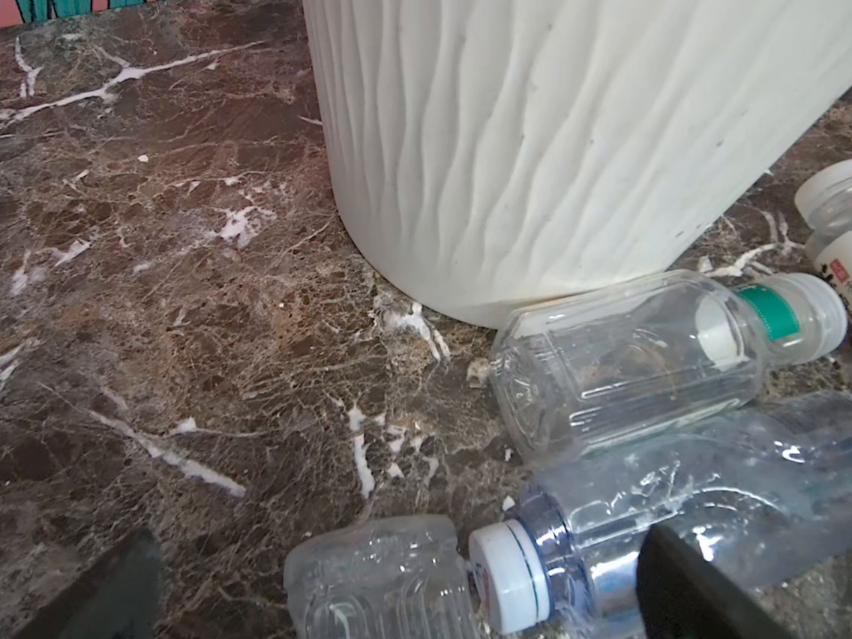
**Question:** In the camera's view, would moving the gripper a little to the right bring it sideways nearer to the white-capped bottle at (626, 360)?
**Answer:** yes

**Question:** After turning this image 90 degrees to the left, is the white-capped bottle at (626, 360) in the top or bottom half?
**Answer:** top

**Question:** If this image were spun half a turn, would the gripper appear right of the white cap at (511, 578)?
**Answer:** yes

